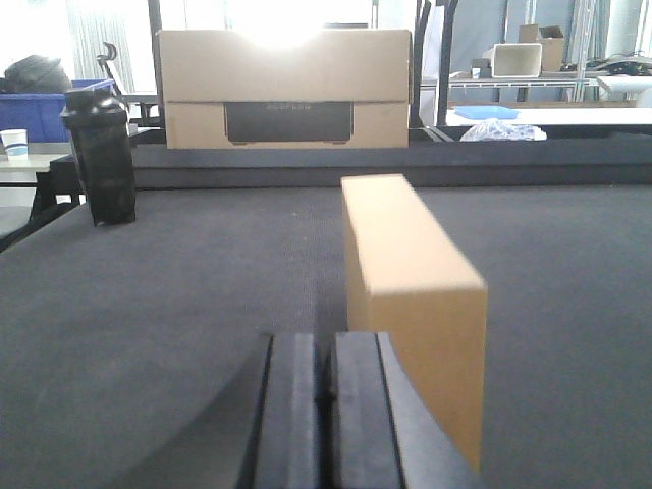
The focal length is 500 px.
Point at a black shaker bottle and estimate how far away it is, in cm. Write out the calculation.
Pixel: (102, 152)
Edges: (91, 89), (108, 224)
Apparent size = sqrt((108 - 91)^2 + (224 - 89)^2) = 136 px
Physical size ≈ 19.9 cm
Distance from the camera = focal length * physical size / apparent size = 500 * 19.9 / 136 = 73.2 cm
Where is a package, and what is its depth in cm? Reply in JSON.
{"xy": [408, 254], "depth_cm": 26.4}
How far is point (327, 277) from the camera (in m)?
0.586
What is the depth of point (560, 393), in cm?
39.0
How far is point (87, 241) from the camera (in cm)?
71.6
